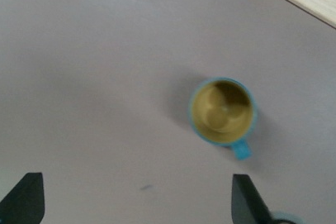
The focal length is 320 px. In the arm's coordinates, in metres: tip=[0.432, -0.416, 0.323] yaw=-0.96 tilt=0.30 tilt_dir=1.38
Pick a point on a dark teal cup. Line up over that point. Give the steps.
Dark teal cup: at (223, 110)
Spot straight below the gripper: (198, 139)
Error right in the picture ≈ 0.040 m
Error up in the picture ≈ 0.043 m
Picture right, in the arm's axes = (cos(yaw), sin(yaw)) = (cos(-0.96), sin(-0.96)) = (0.574, -0.819)
Picture up, in the arm's axes = (-sin(yaw), cos(yaw)) = (0.819, 0.574)
Move = error right × picture right + error up × picture up = 0.040 × (0.574, -0.819) + 0.043 × (0.819, 0.574) = (0.058, -0.008) m
Target = tip + move = (0.432, -0.416) + (0.058, -0.008) = (0.490, -0.424) m
Distance to move = √(0.058² + (-0.008)²) = 0.059 m
Lined up before moving (within 0.02 m)? 0.059 ≥ 0.02, so no
